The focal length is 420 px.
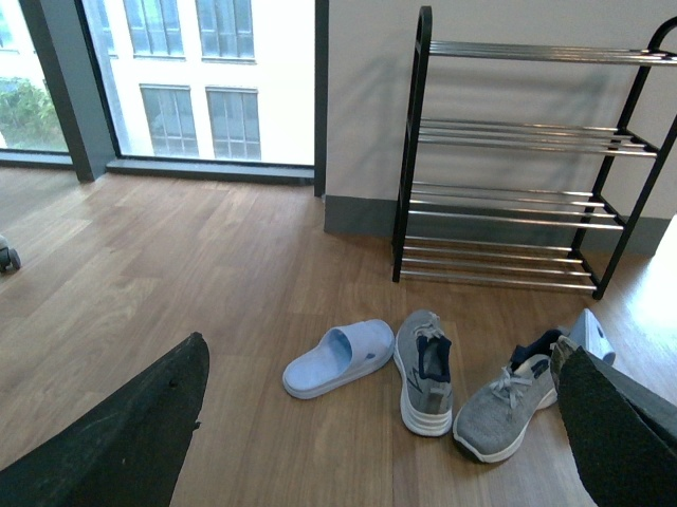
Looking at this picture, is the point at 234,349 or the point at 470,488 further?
the point at 234,349

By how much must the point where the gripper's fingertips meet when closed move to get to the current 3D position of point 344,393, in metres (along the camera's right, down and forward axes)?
(0.002, 0.206, 0.614)

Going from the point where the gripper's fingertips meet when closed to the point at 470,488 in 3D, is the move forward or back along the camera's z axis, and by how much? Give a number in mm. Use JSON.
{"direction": "forward", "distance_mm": 492}

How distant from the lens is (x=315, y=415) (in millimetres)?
678

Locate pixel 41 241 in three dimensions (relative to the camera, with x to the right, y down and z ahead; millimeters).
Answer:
(-777, -47, 1097)

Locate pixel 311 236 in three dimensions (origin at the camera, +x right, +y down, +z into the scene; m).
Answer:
(-0.074, -0.065, 1.181)

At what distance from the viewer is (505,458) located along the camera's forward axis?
62.9 centimetres

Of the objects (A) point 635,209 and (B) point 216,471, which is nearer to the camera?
(B) point 216,471

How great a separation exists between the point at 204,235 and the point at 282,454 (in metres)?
0.713

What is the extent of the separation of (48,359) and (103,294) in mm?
193

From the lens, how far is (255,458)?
2.012 feet

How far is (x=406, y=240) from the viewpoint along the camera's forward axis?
115.8 cm

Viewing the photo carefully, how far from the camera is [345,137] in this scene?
105.8 centimetres

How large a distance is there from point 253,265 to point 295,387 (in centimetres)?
41.5

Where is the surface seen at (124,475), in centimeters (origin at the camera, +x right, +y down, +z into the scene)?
(-3.5, 3.6, 6.9)

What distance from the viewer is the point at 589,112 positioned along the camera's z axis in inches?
37.56

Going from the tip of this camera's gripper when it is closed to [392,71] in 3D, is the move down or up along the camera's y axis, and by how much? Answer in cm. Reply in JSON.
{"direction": "up", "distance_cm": 45.0}

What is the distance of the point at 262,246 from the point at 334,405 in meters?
0.540

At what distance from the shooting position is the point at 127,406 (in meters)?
0.073

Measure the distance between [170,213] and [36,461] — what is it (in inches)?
51.23

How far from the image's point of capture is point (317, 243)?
1.146 metres

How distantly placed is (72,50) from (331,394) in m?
1.421

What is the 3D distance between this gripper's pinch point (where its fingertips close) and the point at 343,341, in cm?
66.9

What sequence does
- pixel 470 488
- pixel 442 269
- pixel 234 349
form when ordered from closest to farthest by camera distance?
pixel 470 488, pixel 234 349, pixel 442 269

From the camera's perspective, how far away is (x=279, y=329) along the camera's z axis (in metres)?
0.841

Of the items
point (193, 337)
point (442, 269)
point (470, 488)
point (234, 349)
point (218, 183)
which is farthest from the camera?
point (218, 183)

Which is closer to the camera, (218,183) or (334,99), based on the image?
(334,99)
